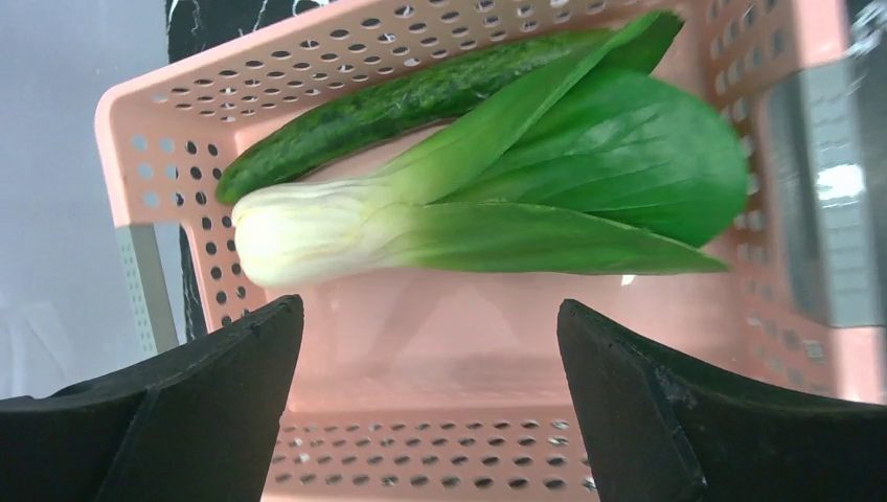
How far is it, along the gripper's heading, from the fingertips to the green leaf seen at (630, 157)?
4.5 cm
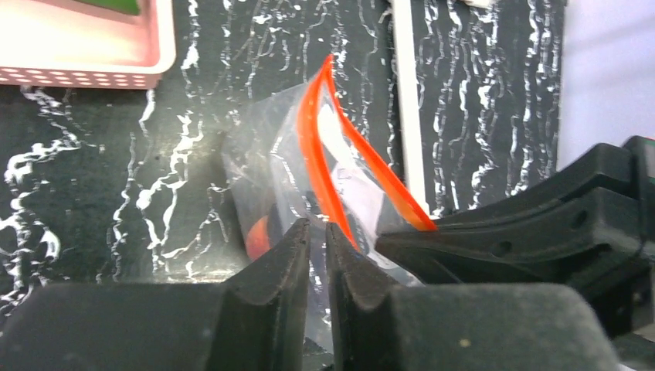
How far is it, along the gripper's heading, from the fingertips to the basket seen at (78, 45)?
22.9 cm
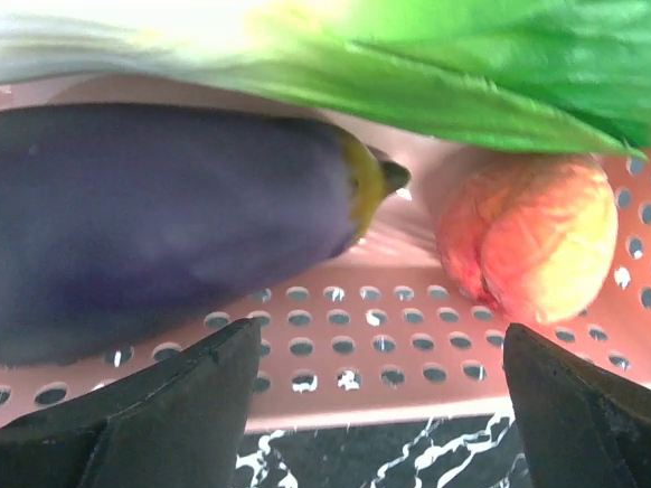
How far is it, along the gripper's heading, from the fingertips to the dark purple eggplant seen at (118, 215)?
0.6 cm
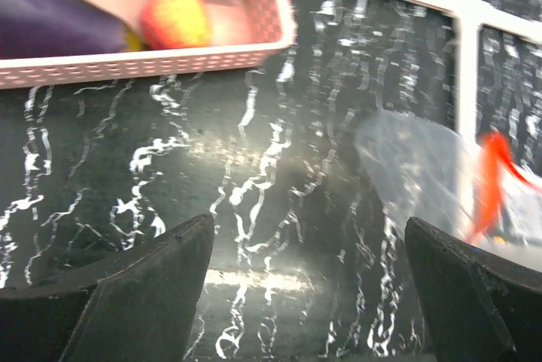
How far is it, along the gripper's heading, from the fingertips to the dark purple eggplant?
17.1 cm
